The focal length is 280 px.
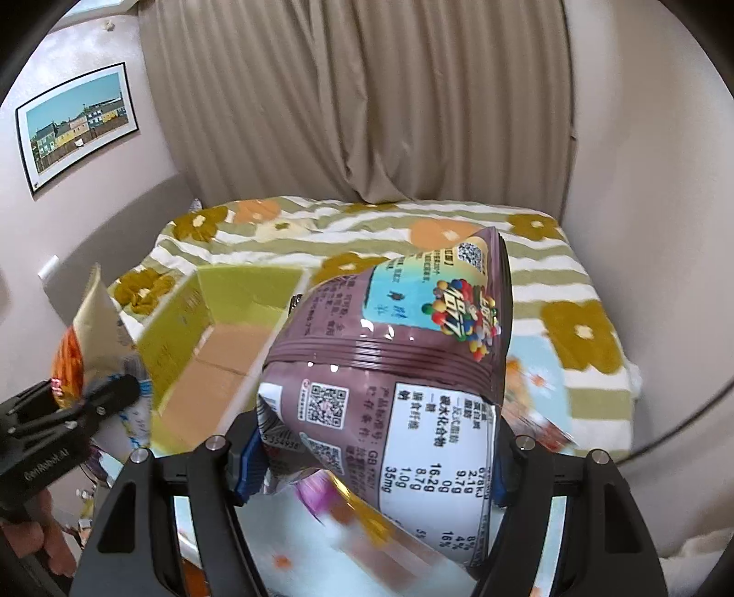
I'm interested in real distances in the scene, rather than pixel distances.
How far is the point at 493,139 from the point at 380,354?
140.0 centimetres

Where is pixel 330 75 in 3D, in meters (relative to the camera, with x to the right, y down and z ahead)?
(-0.154, -0.995, 0.861)

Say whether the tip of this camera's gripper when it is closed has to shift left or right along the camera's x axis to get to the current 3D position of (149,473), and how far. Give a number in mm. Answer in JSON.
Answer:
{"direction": "left", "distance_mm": 66}

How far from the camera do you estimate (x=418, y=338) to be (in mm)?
80

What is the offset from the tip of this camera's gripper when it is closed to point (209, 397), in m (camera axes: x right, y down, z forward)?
(-0.256, 0.101, 0.263)

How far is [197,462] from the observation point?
0.064 meters

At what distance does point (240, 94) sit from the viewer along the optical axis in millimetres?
1002

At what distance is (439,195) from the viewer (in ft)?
4.313

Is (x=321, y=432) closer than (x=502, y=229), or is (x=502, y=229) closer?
(x=321, y=432)

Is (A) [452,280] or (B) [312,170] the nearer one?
(A) [452,280]

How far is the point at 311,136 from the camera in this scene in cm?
119.7

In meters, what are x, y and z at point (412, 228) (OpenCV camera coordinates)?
(0.168, -0.307, 0.992)

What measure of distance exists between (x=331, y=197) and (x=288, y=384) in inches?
58.77

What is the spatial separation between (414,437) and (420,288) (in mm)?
45

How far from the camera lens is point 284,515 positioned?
0.861 feet

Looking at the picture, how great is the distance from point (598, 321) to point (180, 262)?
151.8 centimetres

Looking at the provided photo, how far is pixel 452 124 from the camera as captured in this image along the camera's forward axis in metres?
1.030

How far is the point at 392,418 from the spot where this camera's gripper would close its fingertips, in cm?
5.7

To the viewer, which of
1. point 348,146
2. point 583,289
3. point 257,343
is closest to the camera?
point 257,343

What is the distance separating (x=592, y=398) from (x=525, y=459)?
629mm

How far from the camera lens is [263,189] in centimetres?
142.2

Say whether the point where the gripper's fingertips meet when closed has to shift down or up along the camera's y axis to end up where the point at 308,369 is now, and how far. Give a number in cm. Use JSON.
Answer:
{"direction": "up", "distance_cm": 2.0}

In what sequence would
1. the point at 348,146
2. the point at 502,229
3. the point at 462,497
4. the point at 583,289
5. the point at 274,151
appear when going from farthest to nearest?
the point at 274,151, the point at 348,146, the point at 502,229, the point at 583,289, the point at 462,497

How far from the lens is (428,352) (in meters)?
0.080

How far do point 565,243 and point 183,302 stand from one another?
117.7 centimetres

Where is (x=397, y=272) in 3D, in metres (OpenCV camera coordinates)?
(0.010, -0.014, 0.094)
